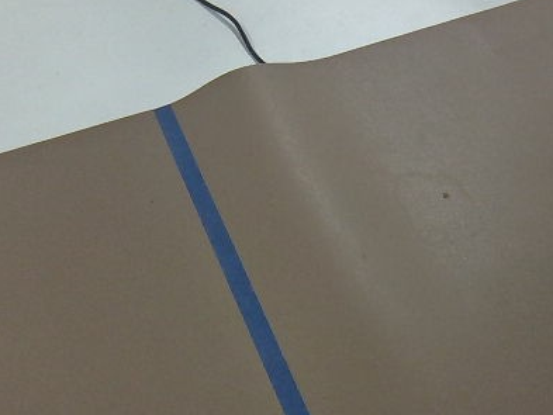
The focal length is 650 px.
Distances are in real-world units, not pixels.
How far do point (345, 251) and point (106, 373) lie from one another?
0.128 meters

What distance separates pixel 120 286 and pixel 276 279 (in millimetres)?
75

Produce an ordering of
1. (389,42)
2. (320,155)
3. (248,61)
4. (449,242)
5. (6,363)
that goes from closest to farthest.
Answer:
(6,363) → (449,242) → (320,155) → (389,42) → (248,61)

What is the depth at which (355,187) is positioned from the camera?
35.2 centimetres

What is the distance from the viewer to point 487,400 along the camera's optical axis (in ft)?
0.937

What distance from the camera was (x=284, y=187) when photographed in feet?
1.155

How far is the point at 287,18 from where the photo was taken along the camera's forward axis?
1.898 ft

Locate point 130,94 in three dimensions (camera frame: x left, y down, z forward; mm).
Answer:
(113, -87, 531)

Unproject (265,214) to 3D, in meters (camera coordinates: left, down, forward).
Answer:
(0.006, 0.004, 0.343)

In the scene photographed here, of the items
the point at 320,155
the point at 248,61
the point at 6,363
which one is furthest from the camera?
the point at 248,61

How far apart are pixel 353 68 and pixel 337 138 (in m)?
0.055

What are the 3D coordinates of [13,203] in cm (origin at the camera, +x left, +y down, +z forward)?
(13.4, -0.2, 34.9)

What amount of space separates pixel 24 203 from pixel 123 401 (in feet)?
0.398

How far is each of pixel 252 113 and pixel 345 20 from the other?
0.780ft

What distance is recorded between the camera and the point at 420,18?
0.580 metres

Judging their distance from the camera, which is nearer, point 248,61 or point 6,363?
point 6,363

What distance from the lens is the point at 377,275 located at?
12.69 inches

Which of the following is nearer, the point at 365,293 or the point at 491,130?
the point at 365,293

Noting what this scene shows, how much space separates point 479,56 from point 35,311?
29.1cm

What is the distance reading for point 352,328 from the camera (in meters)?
0.307

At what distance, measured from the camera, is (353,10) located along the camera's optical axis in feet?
1.918

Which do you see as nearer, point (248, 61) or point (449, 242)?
point (449, 242)

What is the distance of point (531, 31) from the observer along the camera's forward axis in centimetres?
41.6
